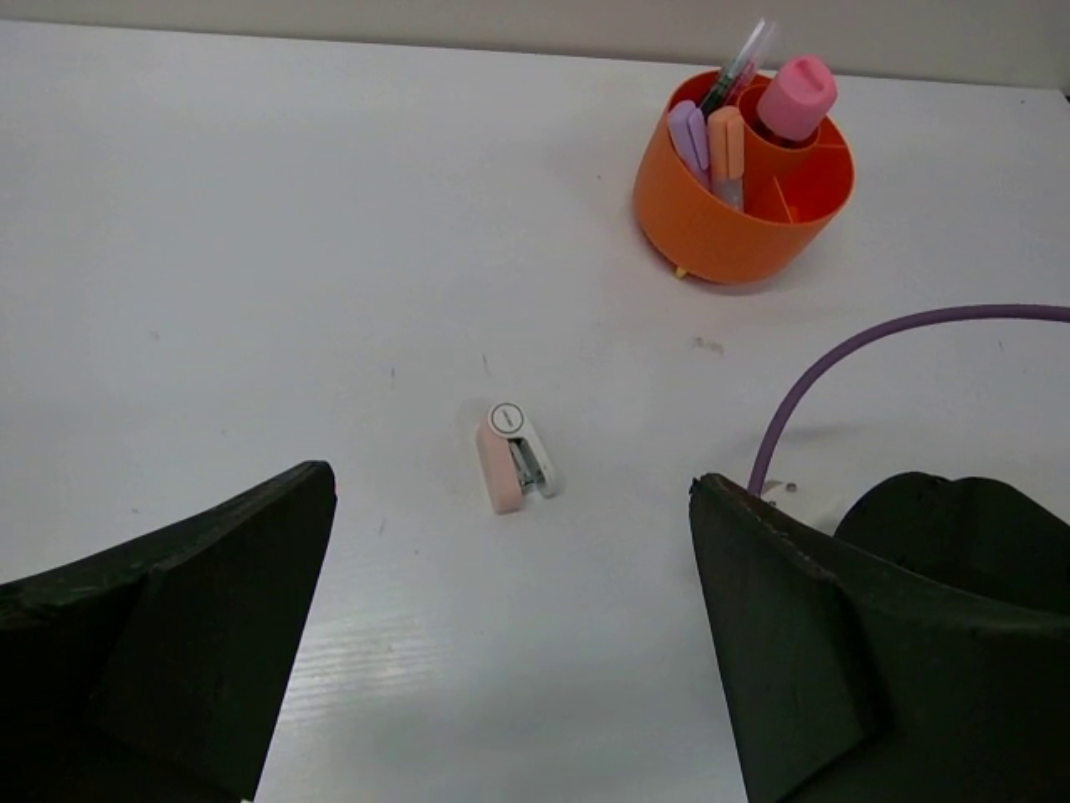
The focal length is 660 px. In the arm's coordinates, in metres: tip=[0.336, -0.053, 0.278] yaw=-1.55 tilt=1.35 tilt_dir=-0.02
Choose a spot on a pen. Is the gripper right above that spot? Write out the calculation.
Pen: at (726, 121)
Going straight down, the gripper lands at: (430, 635)
Gap right in the picture ≈ 0.157 m
Gap up in the picture ≈ 0.308 m
Picture right, in the arm's axes = (cos(yaw), sin(yaw)) = (cos(-1.55), sin(-1.55)) = (0.021, -1.000)
Picture up, in the arm's axes = (-sin(yaw), cos(yaw)) = (1.000, 0.021)
Move = gap right * picture right + gap up * picture up = 0.157 * (0.021, -1.000) + 0.308 * (1.000, 0.021) = (0.311, -0.151) m
New position = tip + move = (0.336, -0.053) + (0.311, -0.151) = (0.647, -0.204) m
Distance to move = sqrt(0.311^2 + (-0.151)^2) = 0.346 m
Lined up (within 0.02 m)? 0.346 >= 0.02, so no
